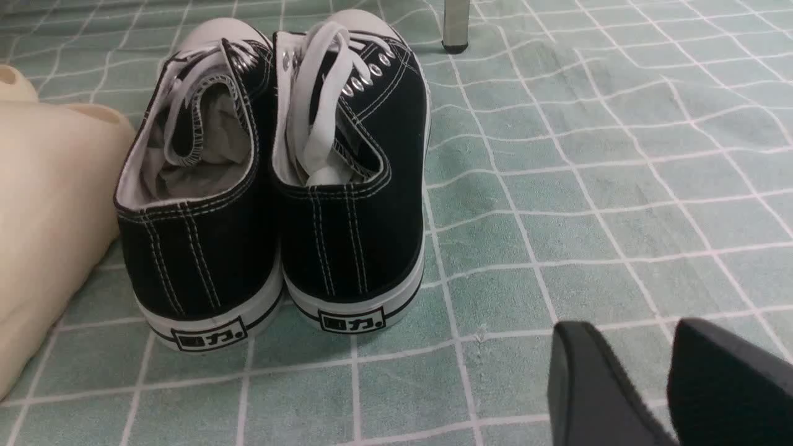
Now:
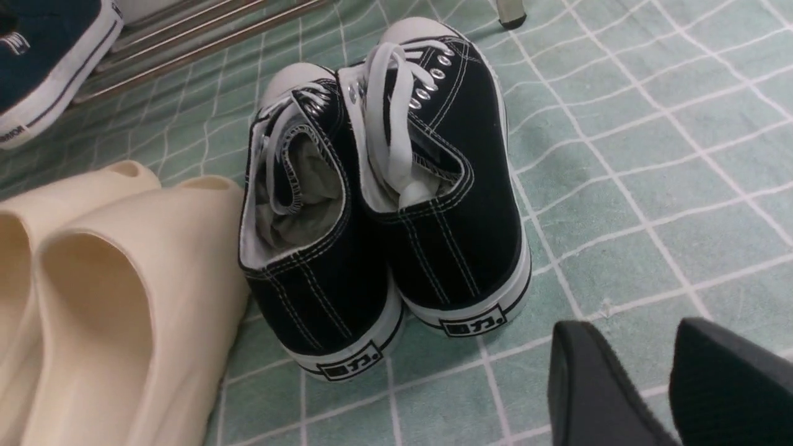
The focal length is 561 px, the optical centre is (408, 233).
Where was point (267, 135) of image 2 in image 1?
[180, 78]
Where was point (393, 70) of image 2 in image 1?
[332, 52]
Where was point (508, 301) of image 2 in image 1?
[392, 307]
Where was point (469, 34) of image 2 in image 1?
[412, 46]
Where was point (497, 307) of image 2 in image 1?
[380, 310]
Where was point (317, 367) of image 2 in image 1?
[171, 332]
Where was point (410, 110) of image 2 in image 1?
[342, 95]
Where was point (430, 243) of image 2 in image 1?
[330, 228]
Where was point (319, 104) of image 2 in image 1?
[246, 62]
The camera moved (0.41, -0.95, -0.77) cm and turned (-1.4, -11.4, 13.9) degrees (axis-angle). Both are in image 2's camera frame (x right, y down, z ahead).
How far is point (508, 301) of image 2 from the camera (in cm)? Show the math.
In image 1: (392, 307)
Lens distortion: small
With the camera's turn undone = (392, 307) rotated by (1.4, 11.4, -13.9) degrees = (520, 282)
Parallax in y = 282 - 301 = -19 px
Pixels from centre = 282 - 233 = 49 px
Depth = (focal length * move down - pixels from centre * move ahead) / parallax = (561 * (-0.95) - 49 * (-0.77)) / (-19) = (-532.95 - (-37.73)) / (-19) = -495.22 / (-19) = 26.1 cm
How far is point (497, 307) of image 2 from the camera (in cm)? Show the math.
In image 1: (380, 310)
Lens distortion: small
With the camera's turn undone = (380, 310) rotated by (1.4, 11.4, -13.9) degrees = (509, 288)
Parallax in y = 288 - 307 = -19 px
Pixels from centre = 288 - 233 = 55 px
Depth = (focal length * move down - pixels from centre * move ahead) / parallax = (561 * (-0.95) - 55 * (-0.77)) / (-19) = (-532.95 - (-42.35)) / (-19) = -490.6 / (-19) = 25.8 cm
